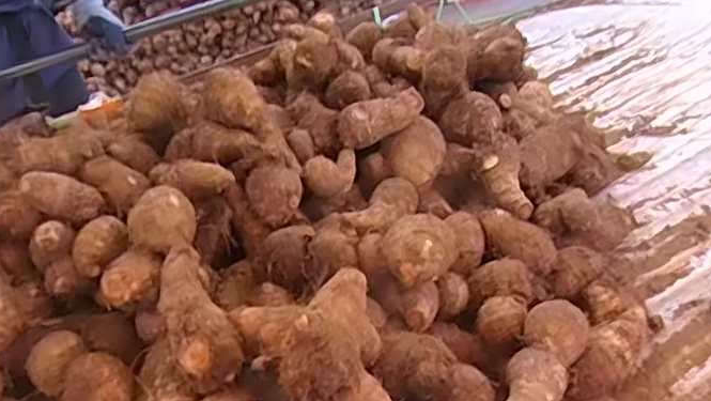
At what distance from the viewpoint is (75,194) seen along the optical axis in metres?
0.531

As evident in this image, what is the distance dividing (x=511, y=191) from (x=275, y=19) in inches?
86.57

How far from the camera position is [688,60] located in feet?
3.256

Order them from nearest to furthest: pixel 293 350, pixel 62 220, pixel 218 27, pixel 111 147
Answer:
pixel 293 350
pixel 62 220
pixel 111 147
pixel 218 27

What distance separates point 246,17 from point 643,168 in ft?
6.897

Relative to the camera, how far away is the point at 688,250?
663 millimetres

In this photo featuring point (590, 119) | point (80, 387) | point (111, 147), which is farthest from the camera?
point (590, 119)

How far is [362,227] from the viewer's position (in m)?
0.559

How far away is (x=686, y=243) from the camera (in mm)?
672

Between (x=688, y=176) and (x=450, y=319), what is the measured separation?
39.2cm

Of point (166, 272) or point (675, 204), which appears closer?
point (166, 272)

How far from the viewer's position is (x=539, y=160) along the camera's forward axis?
654 millimetres

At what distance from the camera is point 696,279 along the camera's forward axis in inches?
24.64

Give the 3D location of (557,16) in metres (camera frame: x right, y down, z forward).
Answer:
(0.345, -0.314, 1.131)

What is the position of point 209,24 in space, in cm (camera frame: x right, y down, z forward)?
(-57.8, -69.6, 260.6)

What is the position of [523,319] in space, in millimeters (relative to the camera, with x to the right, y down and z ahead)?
(133, 94, 528)

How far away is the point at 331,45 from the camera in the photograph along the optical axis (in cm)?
66.0

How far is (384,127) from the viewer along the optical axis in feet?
2.030

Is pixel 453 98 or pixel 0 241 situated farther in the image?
pixel 453 98

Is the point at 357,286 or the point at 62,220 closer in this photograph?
the point at 357,286

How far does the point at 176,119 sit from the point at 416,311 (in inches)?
12.45

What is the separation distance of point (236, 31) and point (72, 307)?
2258 mm

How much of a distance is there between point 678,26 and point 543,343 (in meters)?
0.786
